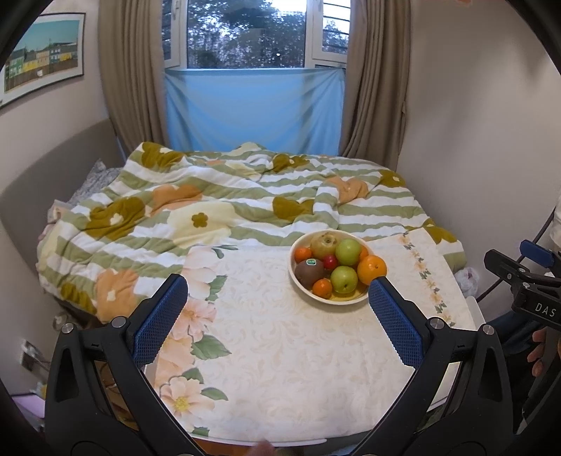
Prompt: The small red fruit at pixel x=330, y=261 — depth, in inches? Just the number.
Response: 15.9

Prompt: The brown kiwi at pixel x=309, y=272 — depth, in inches? Just the number.
Response: 15.5

Prompt: The striped quilt at pixel x=210, y=210 — depth, in inches? Just the number.
Response: 33.0

Prompt: The floral tablecloth at pixel x=281, y=368 — depth, in inches? Just the number.
Response: 11.1

